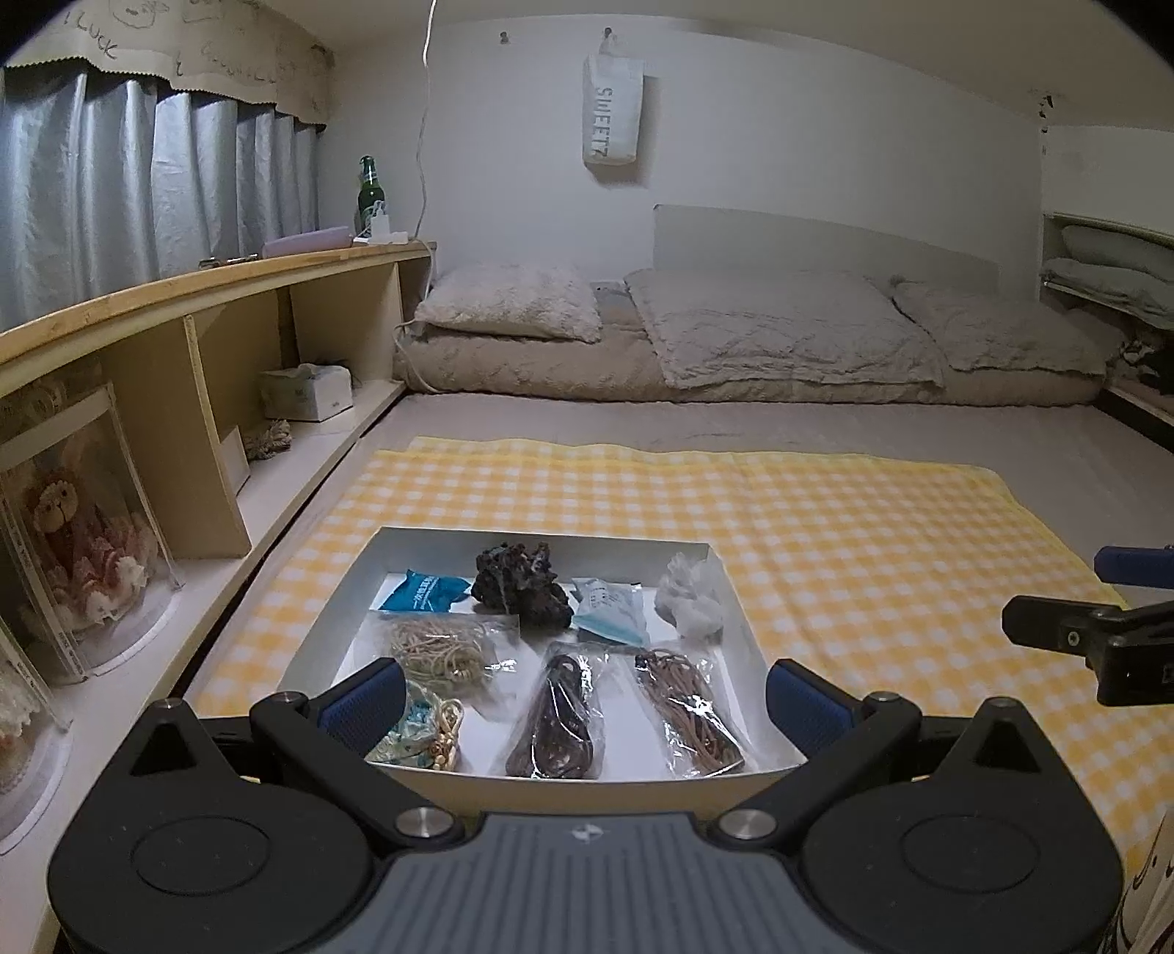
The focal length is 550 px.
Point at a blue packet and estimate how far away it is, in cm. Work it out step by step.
Location: (423, 593)
Edge pixels: (391, 591), (467, 591)
Size in pixels = 467 - 391 = 76 px
Real size ≈ 6.7 cm
Depth = focal length × real size / size in pixels = 550 × 6.7 / 76 = 48.5 cm
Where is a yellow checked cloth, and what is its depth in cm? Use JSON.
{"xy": [844, 529], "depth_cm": 60.7}
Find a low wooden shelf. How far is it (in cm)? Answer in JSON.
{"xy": [184, 346], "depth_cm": 35.7}
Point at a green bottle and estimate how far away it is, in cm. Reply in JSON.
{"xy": [371, 195], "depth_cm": 107.2}
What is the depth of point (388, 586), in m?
0.479
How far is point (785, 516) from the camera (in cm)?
64.1
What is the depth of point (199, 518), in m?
0.441
